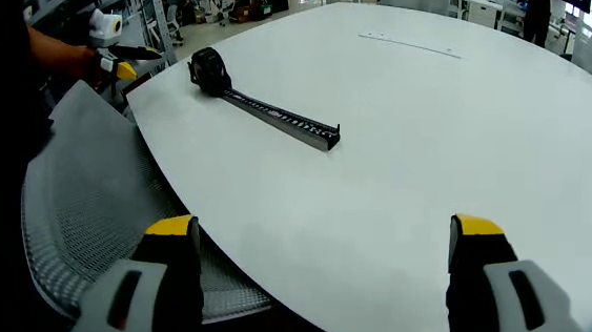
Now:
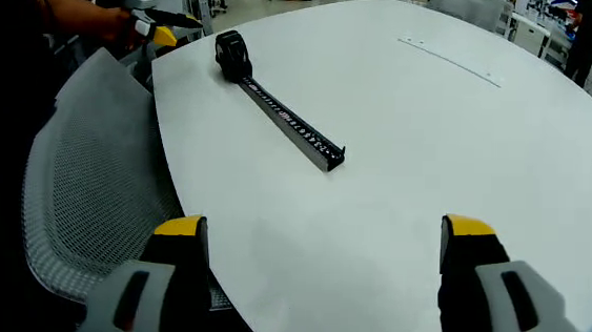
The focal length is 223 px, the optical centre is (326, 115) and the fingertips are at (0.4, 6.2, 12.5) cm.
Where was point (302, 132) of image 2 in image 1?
[295, 123]
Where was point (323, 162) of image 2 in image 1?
[322, 143]
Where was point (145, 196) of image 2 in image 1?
[148, 209]
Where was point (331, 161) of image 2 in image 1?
[329, 140]
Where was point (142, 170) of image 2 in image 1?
[140, 187]
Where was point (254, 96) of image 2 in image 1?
[240, 103]
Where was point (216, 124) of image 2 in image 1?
[207, 134]
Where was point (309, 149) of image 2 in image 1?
[305, 136]
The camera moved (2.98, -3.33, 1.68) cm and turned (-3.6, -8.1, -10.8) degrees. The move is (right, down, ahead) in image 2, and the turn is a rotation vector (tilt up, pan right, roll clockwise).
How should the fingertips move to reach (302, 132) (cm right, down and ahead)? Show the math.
Match in image 1: (295, 123)
Lens distortion: small
Corrected for the turn = (295, 123) rotated by (3.6, 8.1, 10.8) degrees = (327, 106)
Disparity in y = 106 - 132 = -26 px
Pixels from centre = 106 - 115 = -9 px
Depth = (focal length × move down - pixels from centre × move ahead) / disparity = (223 × (-3.33) - (-9) × 1.68) / (-26) = (-742.59 - (-15.12)) / (-26) = -727.47 / (-26) = 28.0 cm
Right of the camera = (x - centre x) × depth / focal length = (302 - 326) × 28.0 / 223 = -3.0 cm
Down from the camera = (y - centre y) × depth / focal length = (132 - 115) × 28.0 / 223 = 2.1 cm
From the fingertips = (right, down, depth) - fingertips = (-3.0, 2.1, 28.0) - (0.4, 6.2, 12.5) = (-3.4, -4.1, 15.5) cm
Between the fingers? no
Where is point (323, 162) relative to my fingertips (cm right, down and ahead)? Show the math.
Match in image 1: (322, 143)
Lens distortion: small
Corrected for the turn = (322, 143) rotated by (3.6, 8.1, 10.8) degrees = (350, 131)
Disparity in y = 131 - 162 = -31 px
Pixels from centre = 131 - 115 = 16 px
Depth = (focal length × move down - pixels from centre × move ahead) / disparity = (223 × (-3.33) - 16 × 1.68) / (-31) = (-742.59 - 26.88) / (-31) = -769.47 / (-31) = 24.8 cm
Right of the camera = (x - centre x) × depth / focal length = (323 - 326) × 24.8 / 223 = -0.3 cm
Down from the camera = (y - centre y) × depth / focal length = (162 - 115) × 24.8 / 223 = 5.2 cm
From the fingertips = (right, down, depth) - fingertips = (-0.3, 5.2, 24.8) - (0.4, 6.2, 12.5) = (-0.7, -1.0, 12.3) cm
Between the fingers? no
